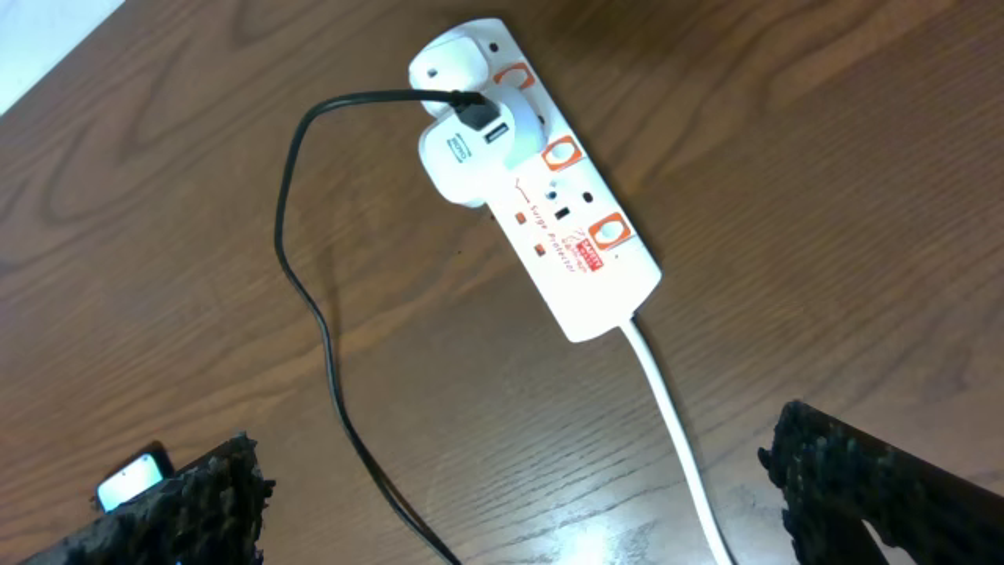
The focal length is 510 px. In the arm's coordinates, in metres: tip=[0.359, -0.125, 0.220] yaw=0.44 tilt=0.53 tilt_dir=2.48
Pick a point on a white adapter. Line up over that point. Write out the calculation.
White adapter: pixel (507, 159)
Where the gripper would land: (593, 351)
Gap right in the image ≈ -0.041 m
Gap up in the image ≈ 0.108 m
Image right, in the arm's axes = (cos(yaw), sin(yaw)) = (cos(0.44), sin(0.44)) = (0.905, 0.426)
Image up, in the arm's axes = (-sin(yaw), cos(yaw)) = (-0.426, 0.905)
Move = gap right × image right + gap up × image up = -0.041 × (0.905, 0.426) + 0.108 × (-0.426, 0.905) = (-0.083, 0.080) m
New position = tip + move = (0.359, -0.125) + (-0.083, 0.080) = (0.276, -0.045) m
Length of the move = √((-0.083)² + 0.080²) = 0.115 m
Lined up to begin with (within 0.02 m)? 0.115 ≥ 0.02, so no
